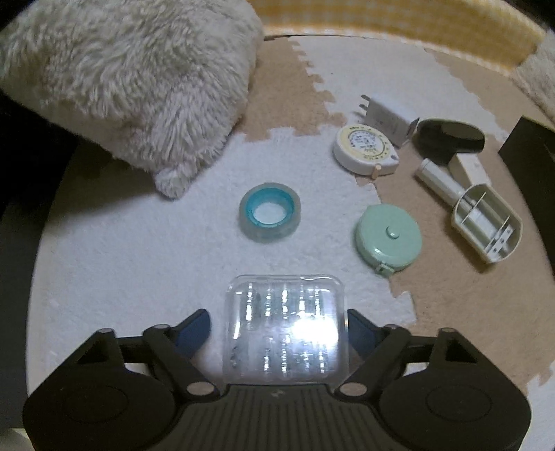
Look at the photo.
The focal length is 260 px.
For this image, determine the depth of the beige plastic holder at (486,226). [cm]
The beige plastic holder at (486,226) sits about 16.0 cm away.
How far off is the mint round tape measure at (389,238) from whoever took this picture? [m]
The depth is 0.166 m.
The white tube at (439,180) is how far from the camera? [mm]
The camera is 180 mm from the white tube at (439,180).
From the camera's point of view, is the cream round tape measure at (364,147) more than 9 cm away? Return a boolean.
true
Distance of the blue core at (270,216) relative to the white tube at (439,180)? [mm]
approx 145 mm
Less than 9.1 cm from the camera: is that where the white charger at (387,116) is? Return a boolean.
false
